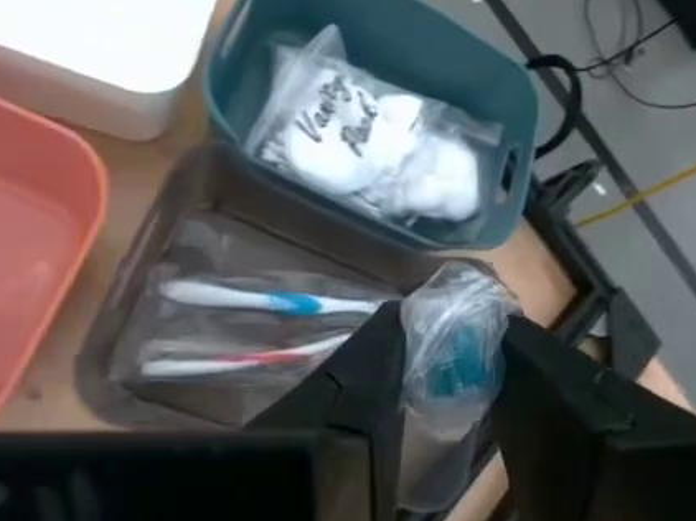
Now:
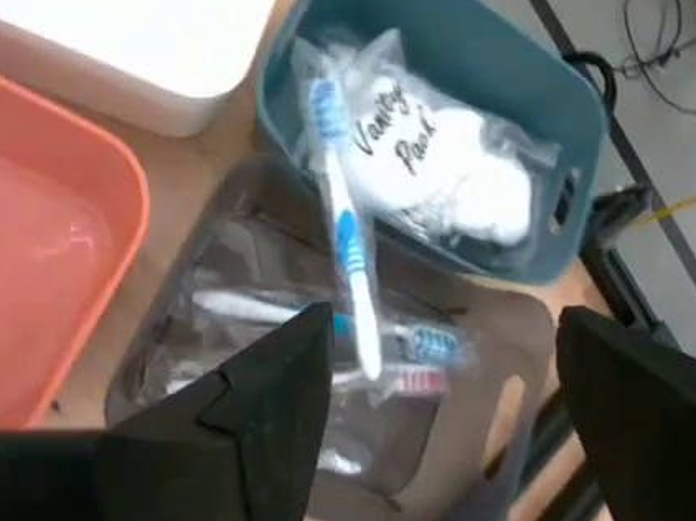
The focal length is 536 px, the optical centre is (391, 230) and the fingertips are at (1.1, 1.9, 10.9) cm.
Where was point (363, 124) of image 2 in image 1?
[310, 113]
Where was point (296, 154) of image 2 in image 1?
[249, 146]
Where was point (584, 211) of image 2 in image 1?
[527, 177]
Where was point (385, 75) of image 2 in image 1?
[329, 68]
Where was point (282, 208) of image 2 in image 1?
[240, 199]
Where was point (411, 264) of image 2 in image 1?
[371, 244]
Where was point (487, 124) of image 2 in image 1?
[427, 106]
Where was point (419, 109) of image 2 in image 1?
[360, 96]
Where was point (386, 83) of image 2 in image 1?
[329, 75]
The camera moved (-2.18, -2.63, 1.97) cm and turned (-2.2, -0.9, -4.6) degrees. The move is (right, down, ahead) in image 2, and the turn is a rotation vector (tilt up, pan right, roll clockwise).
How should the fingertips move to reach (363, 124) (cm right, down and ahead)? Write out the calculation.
Same point in image 1: (310, 113)
Lens distortion: small
With the camera's turn undone = (310, 113) rotated by (2.2, 0.9, 4.6) degrees = (328, 86)
Shift in y = 86 − 124 = -38 px
Pixels from centre = 86 − 230 = -144 px
Depth = (focal length × move down − pixels from centre × move ahead) ÷ shift = (536 × (-2.63) − (-144) × 1.97) ÷ (-38) = (-1409.68 − (-283.68)) ÷ (-38) = -1126 ÷ (-38) = 29.6 cm
Right of the camera = (x − centre x) × depth ÷ focal length = (363 − 391) × 29.6 ÷ 536 = -1.5 cm
Down from the camera = (y − centre y) × depth ÷ focal length = (124 − 230) × 29.6 ÷ 536 = -5.9 cm
Offset = (right, down, depth) − fingertips = (-1.5, -5.9, 29.6) − (1.1, 1.9, 10.9) = (-2.6, -7.8, 18.7) cm
Between the fingers? no
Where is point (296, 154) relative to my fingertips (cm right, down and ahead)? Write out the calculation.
Same point in image 1: (249, 146)
Lens distortion: small
With the camera's turn undone = (249, 146) rotated by (2.2, 0.9, 4.6) degrees = (265, 114)
Shift in y = 114 − 154 = -40 px
Pixels from centre = 114 − 230 = -116 px
Depth = (focal length × move down − pixels from centre × move ahead) ÷ shift = (536 × (-2.63) − (-116) × 1.97) ÷ (-40) = (-1409.68 − (-228.52)) ÷ (-40) = -1181.16 ÷ (-40) = 29.5 cm
Right of the camera = (x − centre x) × depth ÷ focal length = (296 − 391) × 29.5 ÷ 536 = -5.2 cm
Down from the camera = (y − centre y) × depth ÷ focal length = (154 − 230) × 29.5 ÷ 536 = -4.2 cm
Offset = (right, down, depth) − fingertips = (-5.2, -4.2, 29.5) − (1.1, 1.9, 10.9) = (-6.3, -6.1, 18.6) cm
Between the fingers? no
